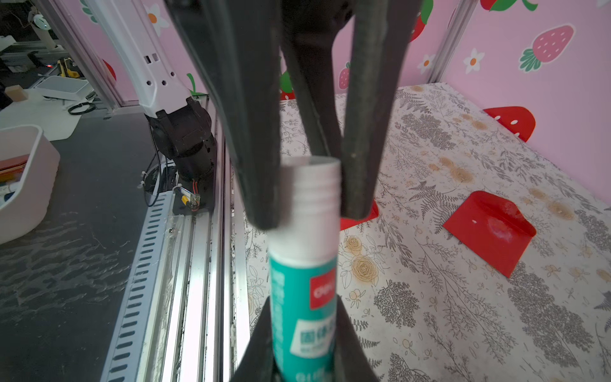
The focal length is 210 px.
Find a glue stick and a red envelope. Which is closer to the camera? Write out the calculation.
Glue stick: at (298, 295), depth ≈ 5.6 cm
Red envelope: at (488, 223), depth ≈ 37.6 cm
Comparison: 5.6 < 37.6
Closer: glue stick
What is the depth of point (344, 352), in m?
0.066
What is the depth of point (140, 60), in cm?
27.3
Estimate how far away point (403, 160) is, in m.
0.479
